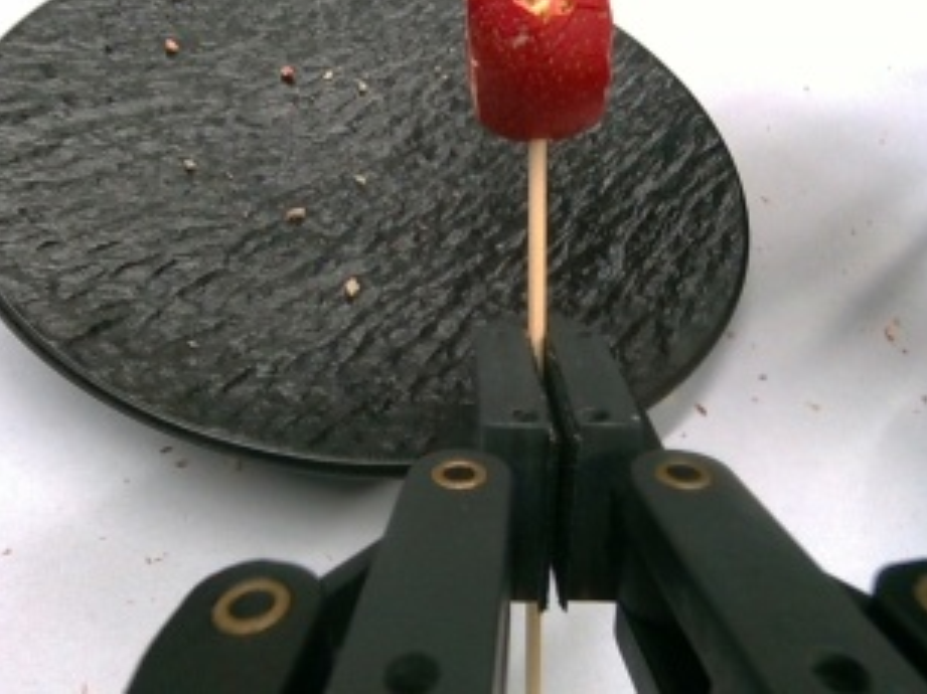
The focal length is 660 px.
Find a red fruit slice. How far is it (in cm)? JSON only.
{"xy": [538, 10], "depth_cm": 8.3}
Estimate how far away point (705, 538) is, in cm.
6.1
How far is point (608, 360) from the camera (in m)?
0.090
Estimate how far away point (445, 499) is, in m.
0.068
